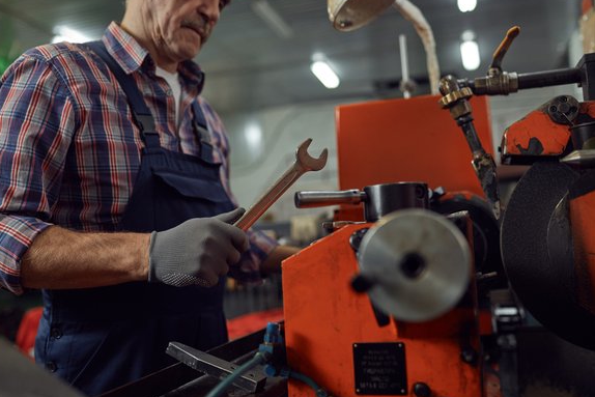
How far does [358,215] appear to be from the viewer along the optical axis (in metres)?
1.02

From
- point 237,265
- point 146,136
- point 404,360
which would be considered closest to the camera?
point 404,360

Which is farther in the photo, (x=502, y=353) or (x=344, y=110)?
(x=344, y=110)

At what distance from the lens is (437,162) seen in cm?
112

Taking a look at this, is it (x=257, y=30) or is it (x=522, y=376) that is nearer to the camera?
(x=522, y=376)

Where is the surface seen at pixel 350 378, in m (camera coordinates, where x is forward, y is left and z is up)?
(0.57, -0.06, -0.21)

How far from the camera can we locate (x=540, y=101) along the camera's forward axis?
6326mm

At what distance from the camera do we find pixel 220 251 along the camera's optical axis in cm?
75

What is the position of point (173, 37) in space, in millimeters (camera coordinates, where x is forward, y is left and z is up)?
(1131, 286, 371)

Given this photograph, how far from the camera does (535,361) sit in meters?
0.86

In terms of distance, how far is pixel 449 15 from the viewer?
14.0 ft

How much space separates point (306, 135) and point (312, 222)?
3.51 m

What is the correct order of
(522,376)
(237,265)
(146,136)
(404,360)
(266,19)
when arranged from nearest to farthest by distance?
(404,360) < (522,376) < (146,136) < (237,265) < (266,19)

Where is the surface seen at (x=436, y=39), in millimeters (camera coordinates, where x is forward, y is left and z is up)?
(4847, -1376, 1566)

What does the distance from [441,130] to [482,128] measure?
9 cm

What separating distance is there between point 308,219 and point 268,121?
387cm

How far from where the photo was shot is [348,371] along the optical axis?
57 cm

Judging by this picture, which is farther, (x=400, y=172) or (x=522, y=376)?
(x=400, y=172)

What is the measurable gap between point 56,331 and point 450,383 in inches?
29.2

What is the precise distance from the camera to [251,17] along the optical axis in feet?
14.0

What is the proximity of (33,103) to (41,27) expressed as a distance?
383 cm

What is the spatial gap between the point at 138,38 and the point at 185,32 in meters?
0.12

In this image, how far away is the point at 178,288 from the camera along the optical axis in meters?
1.01
